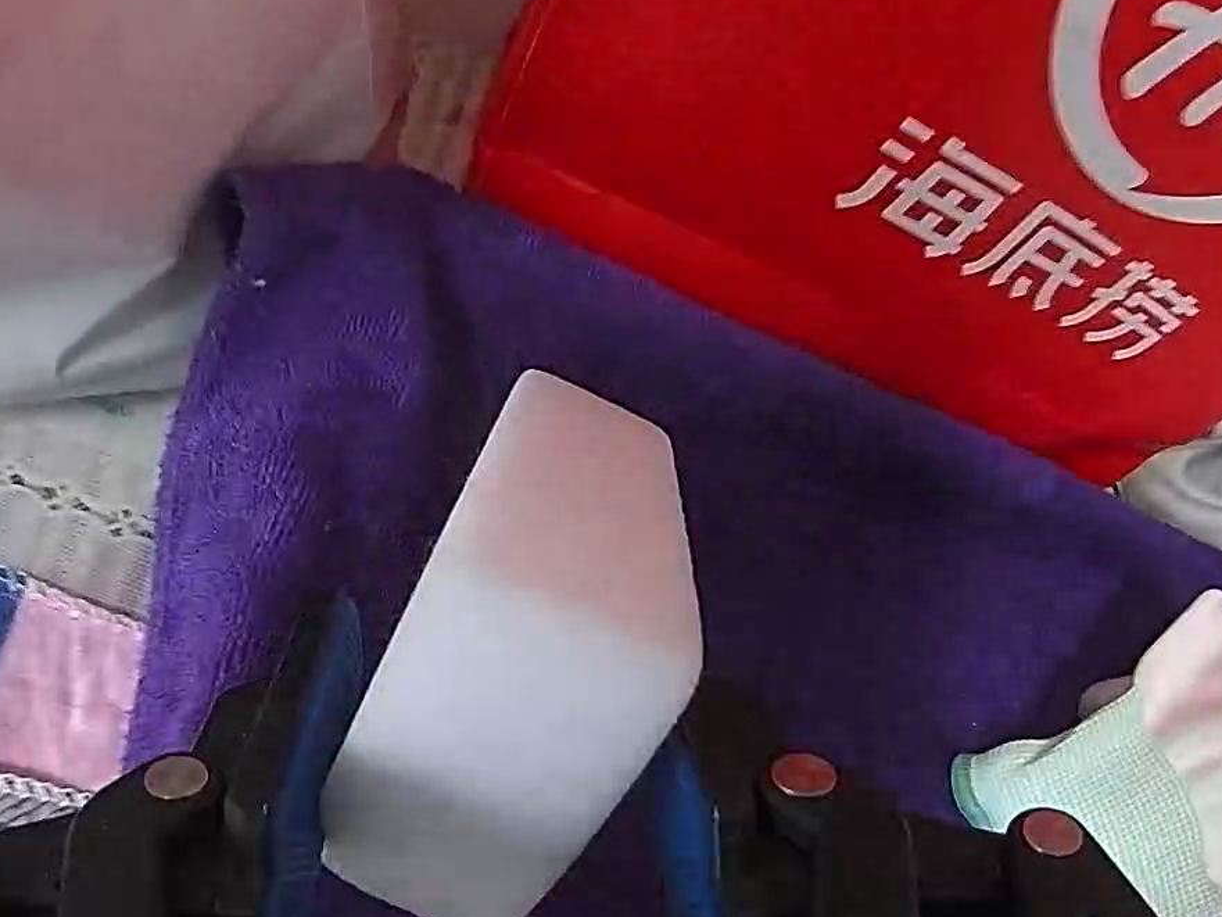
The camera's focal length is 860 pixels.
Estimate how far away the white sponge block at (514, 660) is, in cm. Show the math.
True span ≈ 2.9 cm
Opposite edges: (407, 609), (666, 732)
Span in the image = √((666 - 407)² + (732 - 609)²) = 287 px
Depth = focal length · true span / span in the image = 860 · 2.9 / 287 = 8.7 cm
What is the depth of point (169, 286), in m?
0.14
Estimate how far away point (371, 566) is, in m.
0.14
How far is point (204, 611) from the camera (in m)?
0.13
